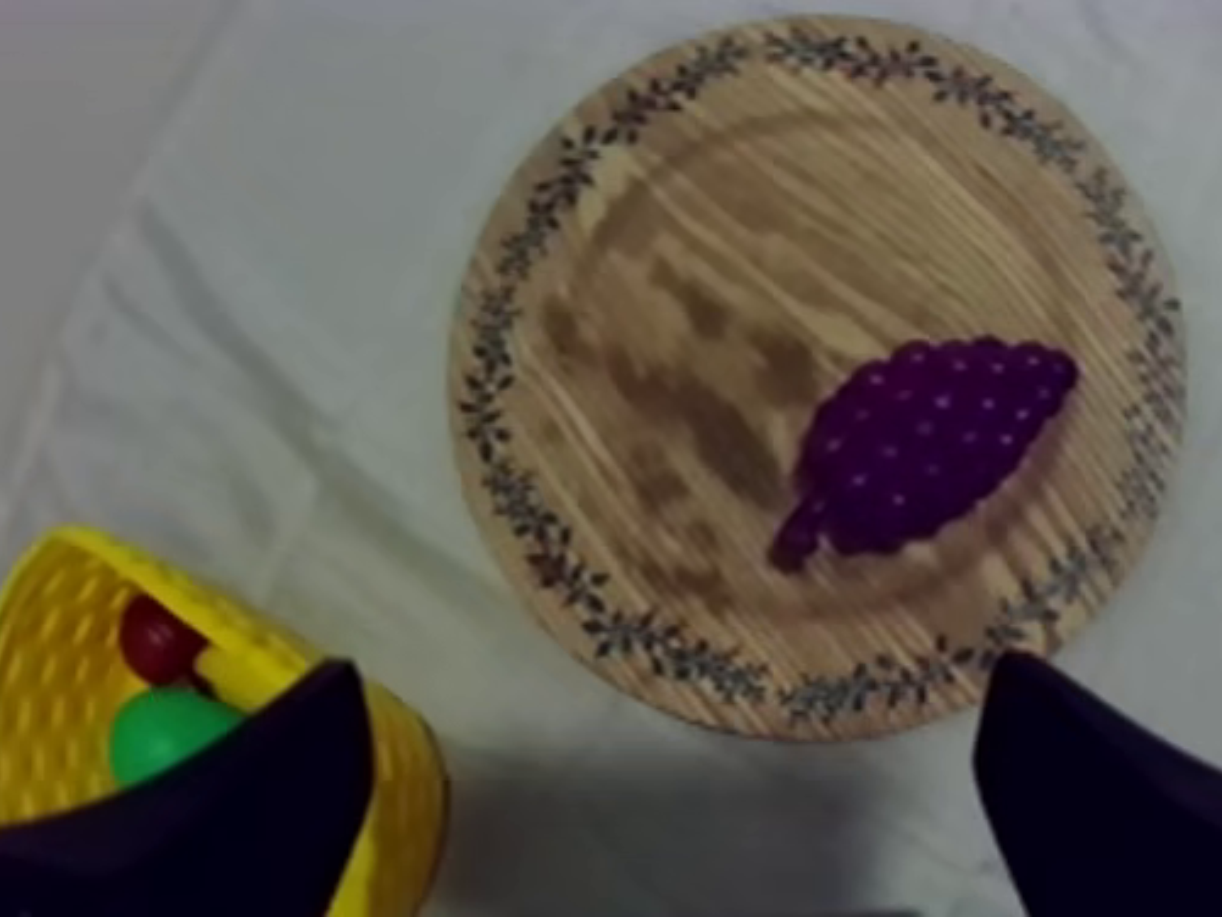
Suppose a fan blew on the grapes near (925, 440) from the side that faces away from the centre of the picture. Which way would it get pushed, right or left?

Left.

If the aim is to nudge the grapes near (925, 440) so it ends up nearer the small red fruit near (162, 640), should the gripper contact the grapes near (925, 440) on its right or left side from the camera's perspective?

Right.

